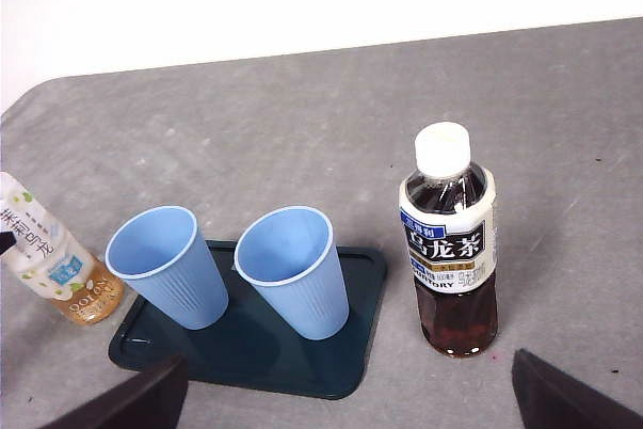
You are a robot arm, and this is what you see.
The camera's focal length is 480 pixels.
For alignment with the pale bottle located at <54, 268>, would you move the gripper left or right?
Left.
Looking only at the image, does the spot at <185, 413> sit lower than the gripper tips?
Yes.
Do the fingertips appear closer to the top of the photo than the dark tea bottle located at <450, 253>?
No.
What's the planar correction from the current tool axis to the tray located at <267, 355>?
Left: 8cm and down: 18cm.
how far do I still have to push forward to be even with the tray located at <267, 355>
Approx. 27cm.
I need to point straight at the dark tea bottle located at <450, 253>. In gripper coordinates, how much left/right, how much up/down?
Right: 6cm and down: 4cm.
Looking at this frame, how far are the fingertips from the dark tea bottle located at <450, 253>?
Approx. 19cm.
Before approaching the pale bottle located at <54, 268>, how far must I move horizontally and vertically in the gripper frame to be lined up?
Left: 27cm and down: 10cm.
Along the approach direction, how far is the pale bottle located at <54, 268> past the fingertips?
Approx. 31cm.
